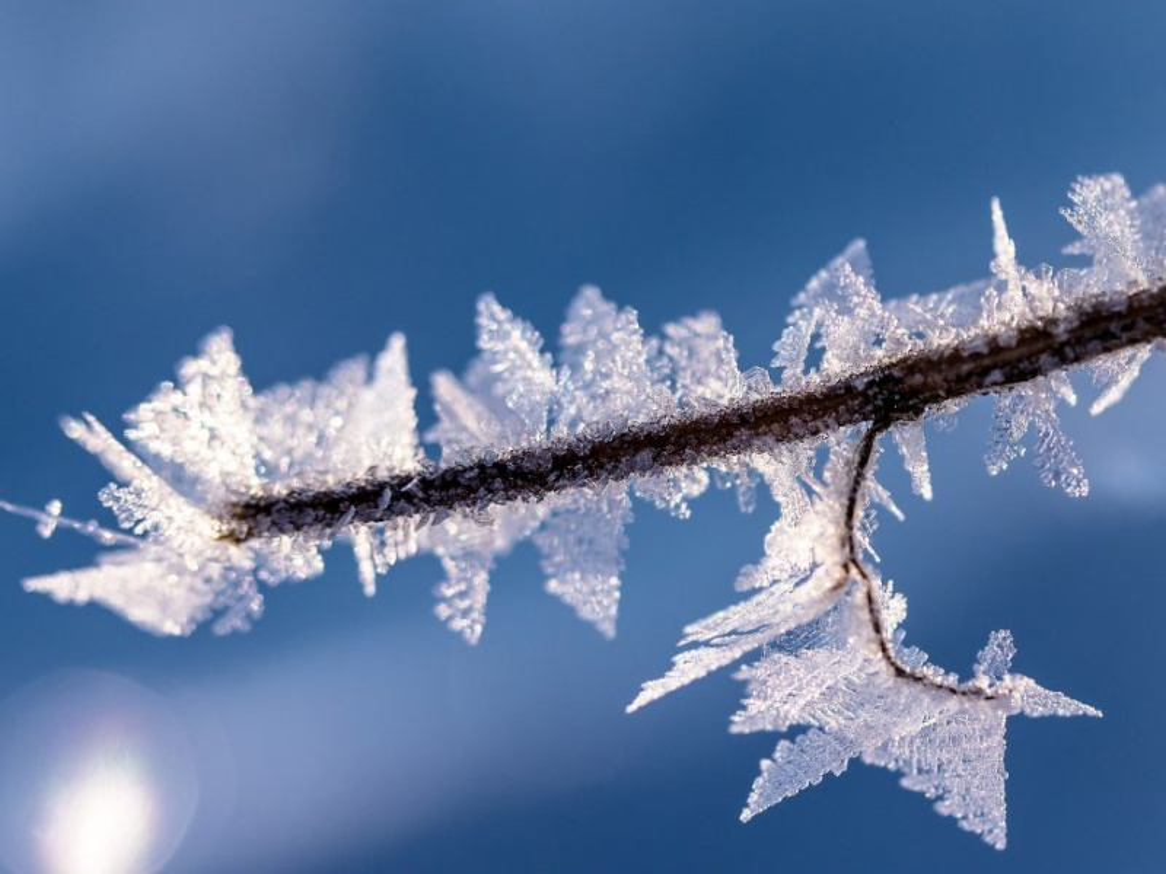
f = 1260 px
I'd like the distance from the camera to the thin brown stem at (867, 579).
Its depth is about 7.4 cm.

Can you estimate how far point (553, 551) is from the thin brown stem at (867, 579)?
About 1.9 cm apart.

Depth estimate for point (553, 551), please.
Somewhere near 7.5 cm.

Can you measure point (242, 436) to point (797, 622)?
About 3.4 cm apart.

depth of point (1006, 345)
7.0 cm or so.

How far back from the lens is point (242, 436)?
Looks like 7.0 cm.

